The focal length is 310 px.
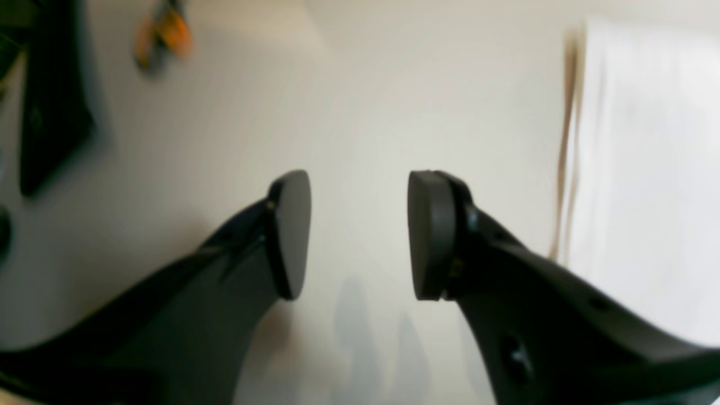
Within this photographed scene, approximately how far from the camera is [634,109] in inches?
8.57

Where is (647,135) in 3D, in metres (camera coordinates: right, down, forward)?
(0.195, -0.049, 0.210)

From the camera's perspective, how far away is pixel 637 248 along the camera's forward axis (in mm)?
191

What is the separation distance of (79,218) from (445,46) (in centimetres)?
35.0

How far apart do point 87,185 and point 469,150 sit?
1.065ft

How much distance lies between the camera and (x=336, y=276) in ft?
0.801

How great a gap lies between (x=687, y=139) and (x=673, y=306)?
0.112 m

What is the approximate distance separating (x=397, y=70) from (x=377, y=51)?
25mm

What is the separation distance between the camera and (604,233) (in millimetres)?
199

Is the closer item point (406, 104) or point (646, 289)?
point (646, 289)

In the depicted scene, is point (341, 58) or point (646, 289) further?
point (341, 58)

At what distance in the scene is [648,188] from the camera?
20.0 centimetres

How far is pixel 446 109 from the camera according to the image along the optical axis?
25.9 cm

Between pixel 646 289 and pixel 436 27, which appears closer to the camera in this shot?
pixel 646 289

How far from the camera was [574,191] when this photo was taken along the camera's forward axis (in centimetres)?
21.3

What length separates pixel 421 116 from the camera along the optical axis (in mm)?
259

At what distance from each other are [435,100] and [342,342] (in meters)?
0.210

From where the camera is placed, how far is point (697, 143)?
198mm

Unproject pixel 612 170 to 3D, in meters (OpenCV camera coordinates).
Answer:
(0.171, -0.024, 0.210)

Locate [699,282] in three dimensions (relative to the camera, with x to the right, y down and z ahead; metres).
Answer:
(0.196, 0.045, 0.176)
